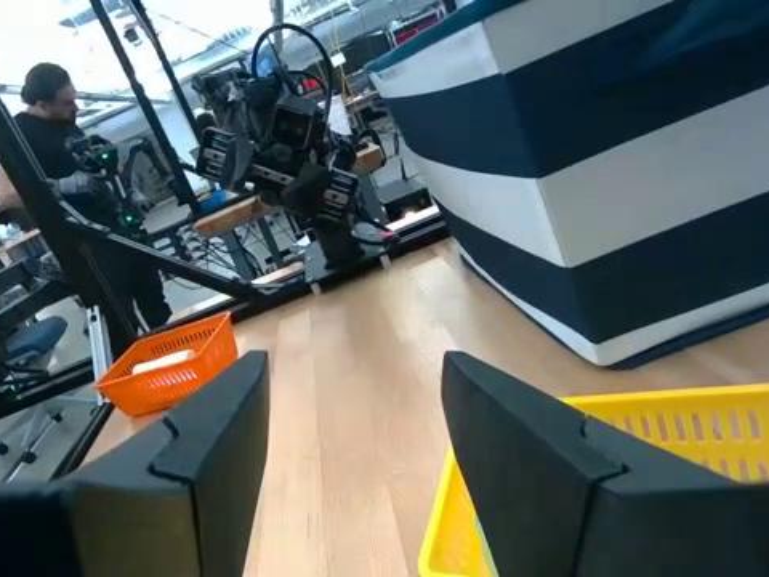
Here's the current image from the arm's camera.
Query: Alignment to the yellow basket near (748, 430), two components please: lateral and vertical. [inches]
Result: Needs 7.3 inches to the right and 3.4 inches down to point at the yellow basket near (748, 430).
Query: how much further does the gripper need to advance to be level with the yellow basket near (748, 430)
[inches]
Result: 3.9 inches in the pointing direction.
